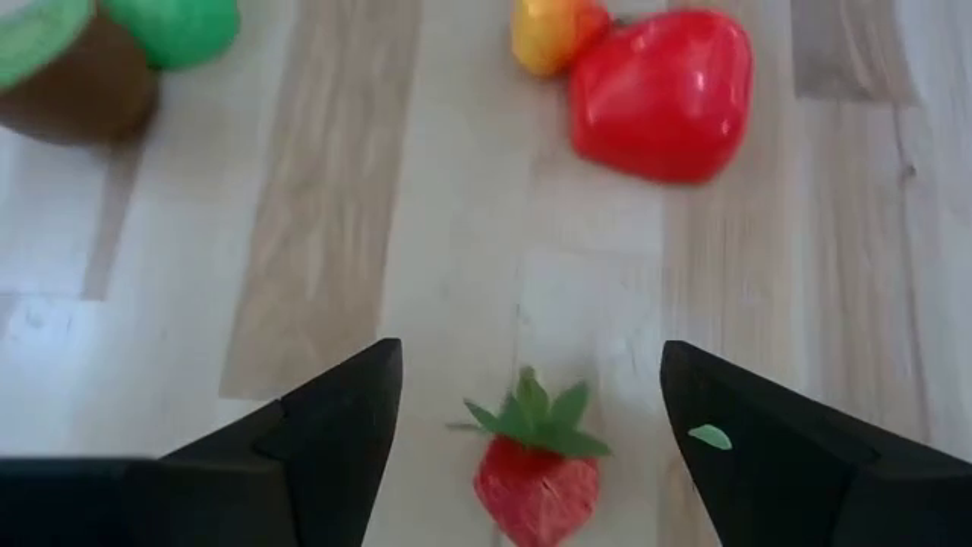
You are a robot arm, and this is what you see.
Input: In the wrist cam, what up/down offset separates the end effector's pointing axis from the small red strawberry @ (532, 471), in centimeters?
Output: Down: 3.3 centimetres
